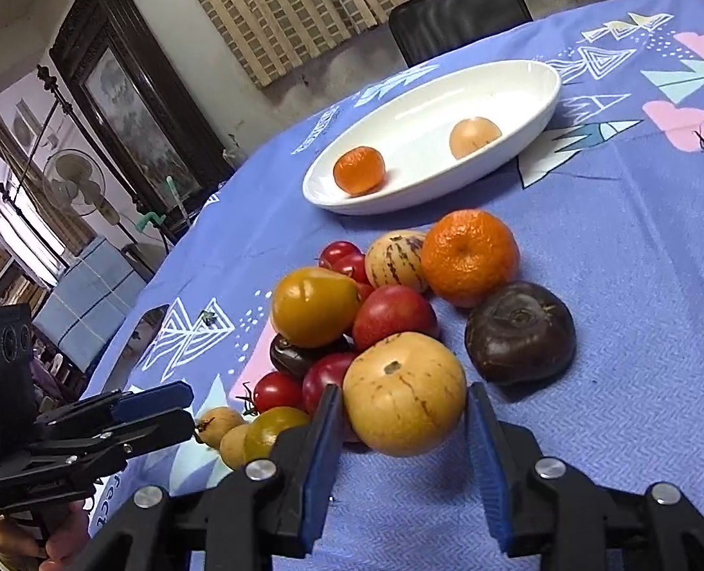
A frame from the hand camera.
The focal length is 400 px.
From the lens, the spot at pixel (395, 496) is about 0.14 metres away.
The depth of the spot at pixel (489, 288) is 0.17 metres.
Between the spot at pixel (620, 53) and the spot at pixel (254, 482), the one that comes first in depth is the spot at pixel (254, 482).
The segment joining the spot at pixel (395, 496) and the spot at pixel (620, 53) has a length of 0.46 metres.
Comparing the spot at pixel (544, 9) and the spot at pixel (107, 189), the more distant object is the spot at pixel (107, 189).
